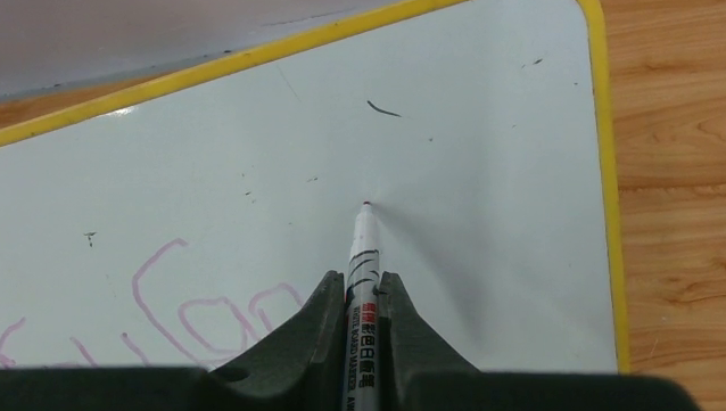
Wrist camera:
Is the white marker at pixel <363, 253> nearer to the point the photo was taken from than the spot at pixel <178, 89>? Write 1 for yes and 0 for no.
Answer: 1
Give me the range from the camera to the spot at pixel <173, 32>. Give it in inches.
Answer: The depth is 20.8 in.
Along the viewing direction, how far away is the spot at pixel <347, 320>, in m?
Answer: 0.116 m, roughly.
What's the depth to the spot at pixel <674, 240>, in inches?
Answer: The spot at pixel <674, 240> sits about 13.2 in away.
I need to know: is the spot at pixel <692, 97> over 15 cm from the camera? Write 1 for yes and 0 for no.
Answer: 1
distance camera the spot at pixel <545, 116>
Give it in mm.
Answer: That's 176 mm.
